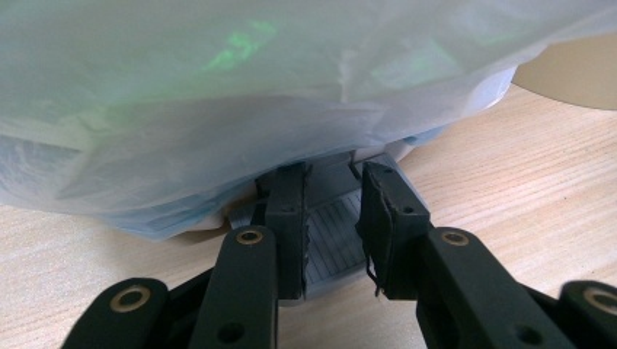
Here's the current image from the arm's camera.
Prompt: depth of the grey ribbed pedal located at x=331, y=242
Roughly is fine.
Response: 4 inches

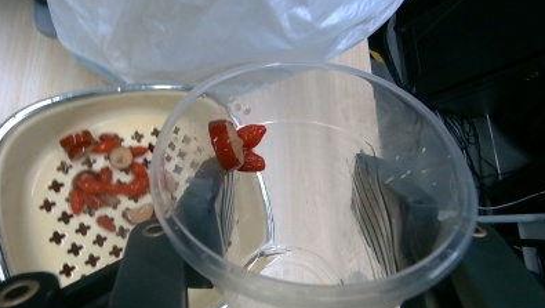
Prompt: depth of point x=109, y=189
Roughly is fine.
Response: 7 inches

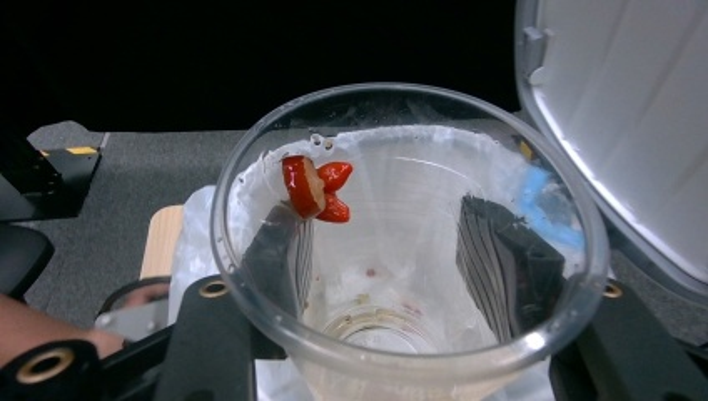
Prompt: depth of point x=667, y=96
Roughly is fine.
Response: 6 inches

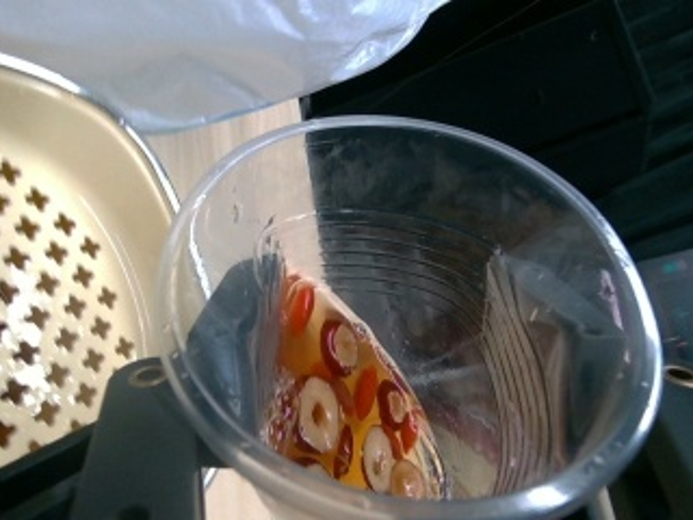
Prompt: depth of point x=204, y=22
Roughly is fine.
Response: 5 inches

